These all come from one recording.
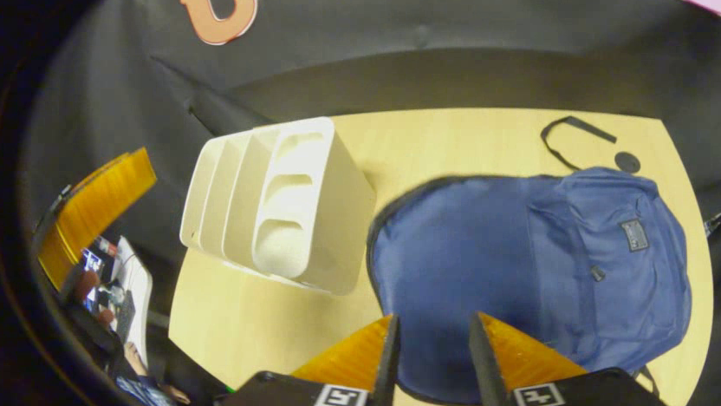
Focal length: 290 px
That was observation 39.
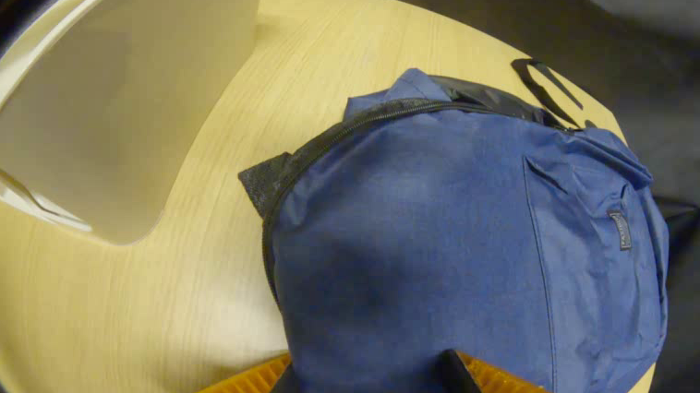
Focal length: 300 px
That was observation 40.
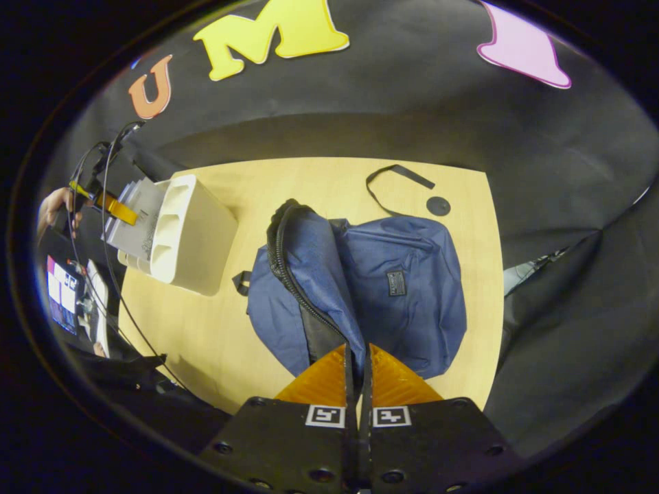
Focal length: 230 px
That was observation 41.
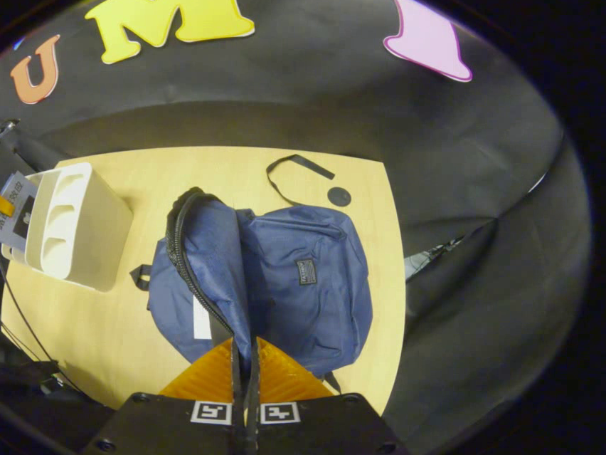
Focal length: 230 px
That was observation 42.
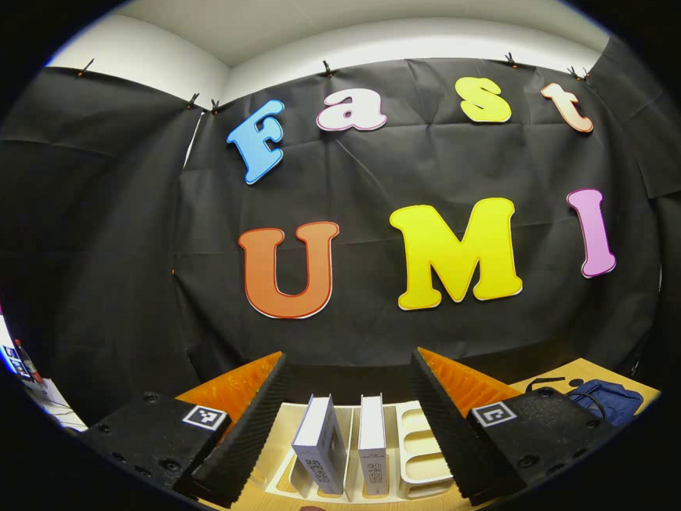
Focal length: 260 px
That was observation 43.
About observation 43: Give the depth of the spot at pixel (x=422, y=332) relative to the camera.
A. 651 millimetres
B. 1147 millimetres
A
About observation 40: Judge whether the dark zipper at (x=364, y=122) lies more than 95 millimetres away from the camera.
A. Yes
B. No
A
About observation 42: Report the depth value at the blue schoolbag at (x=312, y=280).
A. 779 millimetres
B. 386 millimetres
B
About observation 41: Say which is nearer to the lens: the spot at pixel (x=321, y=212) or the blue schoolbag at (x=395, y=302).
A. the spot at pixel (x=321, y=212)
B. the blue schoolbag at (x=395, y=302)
B
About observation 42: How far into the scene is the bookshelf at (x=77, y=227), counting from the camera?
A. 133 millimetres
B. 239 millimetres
B
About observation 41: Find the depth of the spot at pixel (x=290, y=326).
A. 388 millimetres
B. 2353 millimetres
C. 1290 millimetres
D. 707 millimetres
A
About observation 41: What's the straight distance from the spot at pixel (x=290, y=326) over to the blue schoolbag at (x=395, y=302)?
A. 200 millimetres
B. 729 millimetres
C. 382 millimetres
A
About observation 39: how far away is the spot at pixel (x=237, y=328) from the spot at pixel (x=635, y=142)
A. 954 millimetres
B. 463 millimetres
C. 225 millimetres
A
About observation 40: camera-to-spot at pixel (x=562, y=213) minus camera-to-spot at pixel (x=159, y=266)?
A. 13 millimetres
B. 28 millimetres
B
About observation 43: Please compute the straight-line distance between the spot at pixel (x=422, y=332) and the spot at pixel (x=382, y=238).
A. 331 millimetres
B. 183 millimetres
A
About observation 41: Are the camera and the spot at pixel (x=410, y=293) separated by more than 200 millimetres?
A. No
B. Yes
B
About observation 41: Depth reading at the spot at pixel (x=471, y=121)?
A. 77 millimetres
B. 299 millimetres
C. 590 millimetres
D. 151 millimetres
B
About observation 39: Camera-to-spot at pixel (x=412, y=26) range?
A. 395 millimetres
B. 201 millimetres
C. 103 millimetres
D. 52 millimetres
A
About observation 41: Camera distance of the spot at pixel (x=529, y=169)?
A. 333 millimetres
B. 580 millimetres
A
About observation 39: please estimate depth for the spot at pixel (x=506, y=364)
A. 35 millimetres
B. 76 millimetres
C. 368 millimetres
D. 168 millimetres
B
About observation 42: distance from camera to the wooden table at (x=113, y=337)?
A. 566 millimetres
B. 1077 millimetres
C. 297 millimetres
C
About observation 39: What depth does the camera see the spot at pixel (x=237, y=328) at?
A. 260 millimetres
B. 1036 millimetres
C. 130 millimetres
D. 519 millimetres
D
